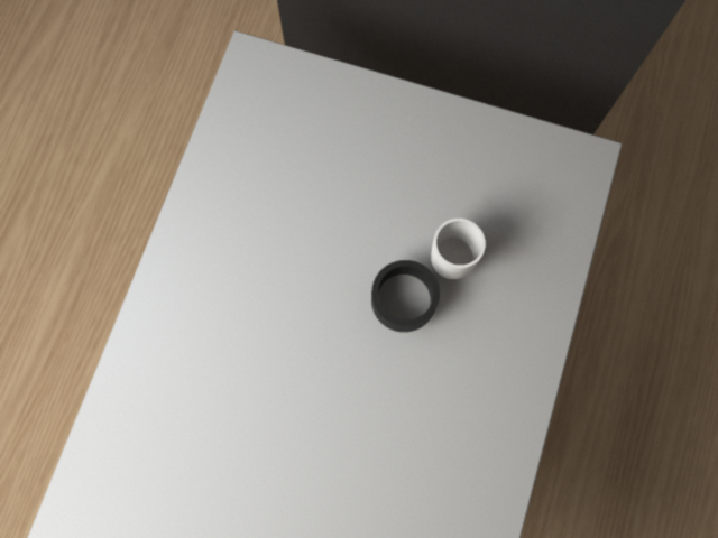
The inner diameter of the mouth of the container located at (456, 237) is 0.06m.
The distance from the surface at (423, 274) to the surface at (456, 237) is 0.09m.
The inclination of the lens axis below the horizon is 75 deg.
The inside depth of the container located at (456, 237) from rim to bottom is 0.07m.
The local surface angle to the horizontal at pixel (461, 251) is 0 deg.
